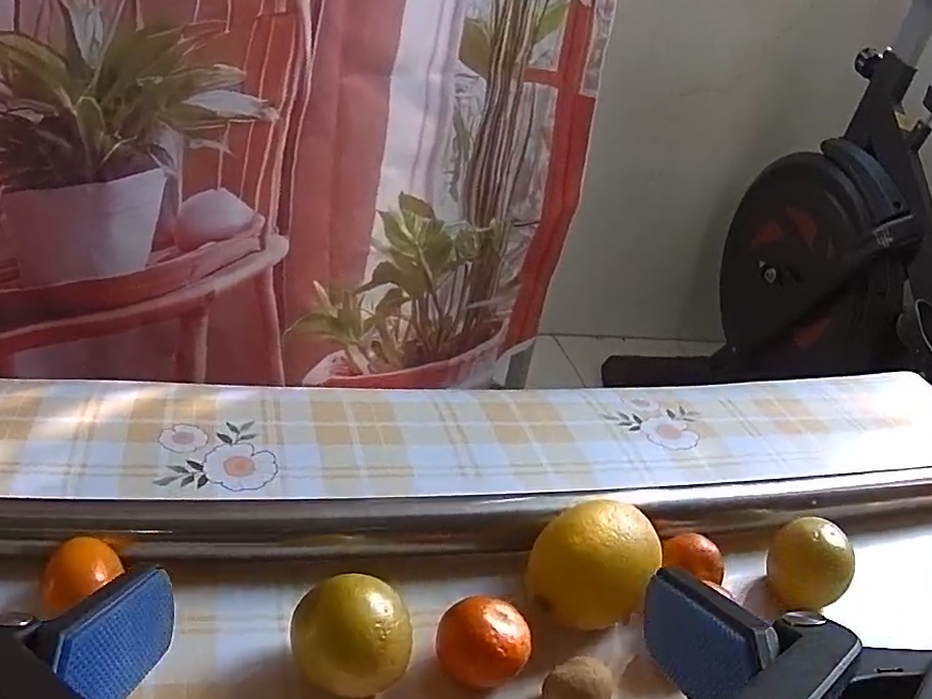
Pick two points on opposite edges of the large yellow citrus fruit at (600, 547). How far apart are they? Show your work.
Physical size ≈ 5.8 cm
Edges: (563, 624), (623, 502)
Apparent size = sqrt((623 - 563)^2 + (624 - 502)^2) = 136 px
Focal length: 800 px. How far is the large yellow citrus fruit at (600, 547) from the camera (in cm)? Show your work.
Depth = focal length * physical size / apparent size = 800 * 5.8 / 136 = 34.1 cm
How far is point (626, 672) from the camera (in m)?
0.326
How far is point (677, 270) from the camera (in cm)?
157.7
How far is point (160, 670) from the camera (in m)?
0.296
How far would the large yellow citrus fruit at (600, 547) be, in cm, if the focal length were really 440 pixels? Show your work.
Depth = focal length * physical size / apparent size = 440 * 5.8 / 136 = 18.8 cm
